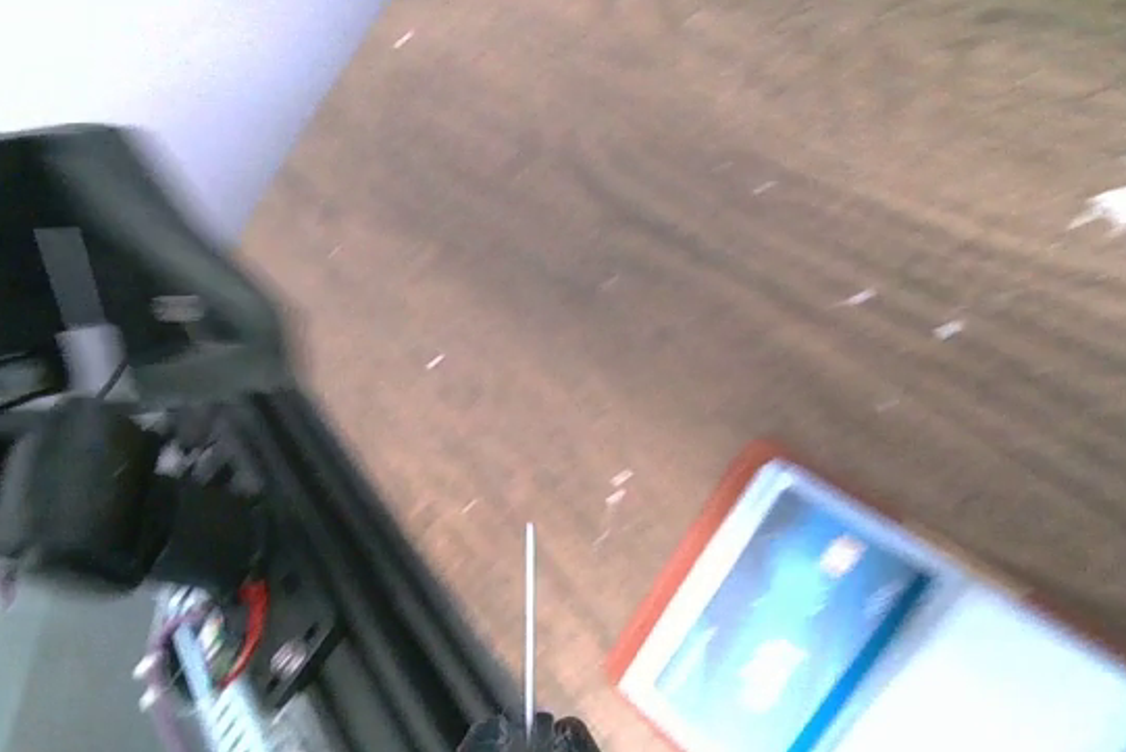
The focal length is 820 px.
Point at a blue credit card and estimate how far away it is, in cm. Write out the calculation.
Location: (796, 628)
Edges: (714, 745), (860, 532)
Apparent size = sqrt((860 - 714)^2 + (745 - 532)^2) = 258 px
Actual size ≈ 8.2 cm
Distance from the camera = focal length * actual size / apparent size = 820 * 8.2 / 258 = 26.1 cm
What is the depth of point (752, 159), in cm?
32.9
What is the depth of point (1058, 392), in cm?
23.6
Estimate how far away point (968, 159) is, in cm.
27.2
